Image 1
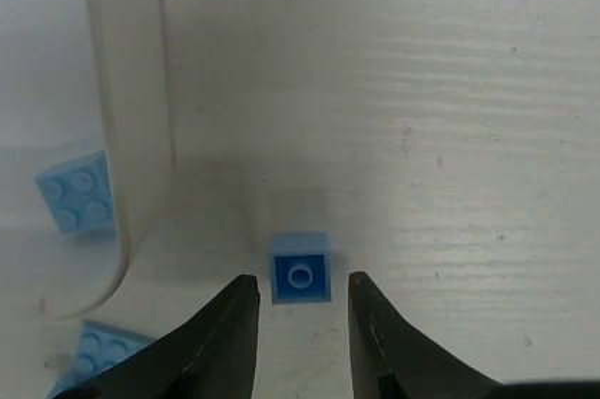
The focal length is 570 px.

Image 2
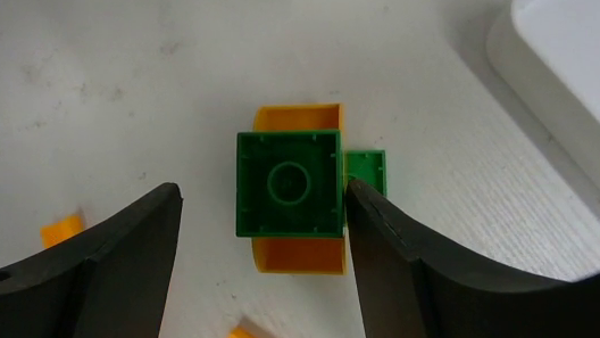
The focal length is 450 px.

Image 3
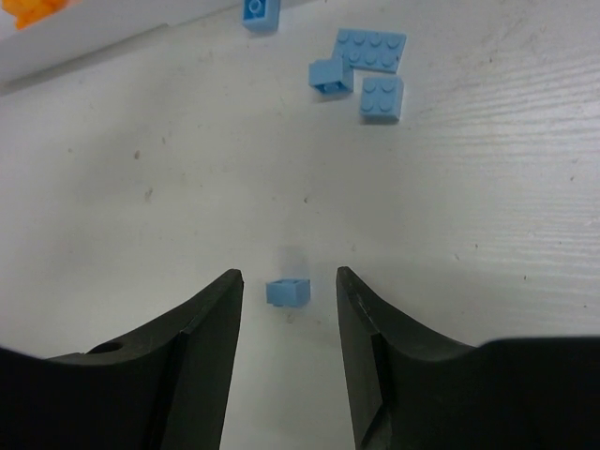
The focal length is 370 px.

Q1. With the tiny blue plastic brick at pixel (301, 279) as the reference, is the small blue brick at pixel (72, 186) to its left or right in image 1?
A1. Left

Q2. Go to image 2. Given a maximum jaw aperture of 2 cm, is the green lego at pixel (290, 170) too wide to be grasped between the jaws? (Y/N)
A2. Y

